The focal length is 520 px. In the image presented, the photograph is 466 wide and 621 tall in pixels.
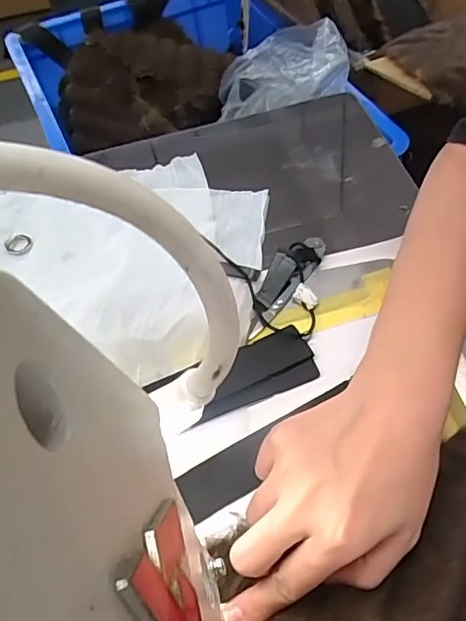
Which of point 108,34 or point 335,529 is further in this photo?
point 108,34

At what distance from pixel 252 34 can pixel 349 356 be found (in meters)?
0.633

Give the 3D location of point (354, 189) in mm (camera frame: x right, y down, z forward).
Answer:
(106, -103, 434)

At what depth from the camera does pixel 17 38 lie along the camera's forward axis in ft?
2.568

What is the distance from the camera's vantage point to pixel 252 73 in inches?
21.63

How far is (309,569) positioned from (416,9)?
3.120ft

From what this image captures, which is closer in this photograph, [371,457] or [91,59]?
[371,457]

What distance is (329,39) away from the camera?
560mm

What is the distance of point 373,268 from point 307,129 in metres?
0.171

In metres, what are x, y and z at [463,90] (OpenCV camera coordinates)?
(0.251, -0.237, 0.537)

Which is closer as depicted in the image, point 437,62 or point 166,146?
point 166,146

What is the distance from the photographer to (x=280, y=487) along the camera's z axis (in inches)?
9.93

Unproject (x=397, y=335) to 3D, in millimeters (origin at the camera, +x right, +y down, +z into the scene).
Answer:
(91, 14, 273)

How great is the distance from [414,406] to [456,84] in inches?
17.30

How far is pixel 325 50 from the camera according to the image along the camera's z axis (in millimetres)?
549

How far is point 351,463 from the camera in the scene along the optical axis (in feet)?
0.789

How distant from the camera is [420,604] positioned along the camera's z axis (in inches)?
9.62

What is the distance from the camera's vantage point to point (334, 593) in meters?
0.255

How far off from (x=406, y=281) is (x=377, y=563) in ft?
0.505

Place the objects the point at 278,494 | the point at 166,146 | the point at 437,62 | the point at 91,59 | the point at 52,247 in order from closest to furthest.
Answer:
1. the point at 278,494
2. the point at 52,247
3. the point at 166,146
4. the point at 437,62
5. the point at 91,59

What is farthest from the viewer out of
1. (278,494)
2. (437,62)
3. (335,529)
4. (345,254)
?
(437,62)

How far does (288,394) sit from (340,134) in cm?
26.0

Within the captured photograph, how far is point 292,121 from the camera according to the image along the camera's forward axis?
19.32 inches
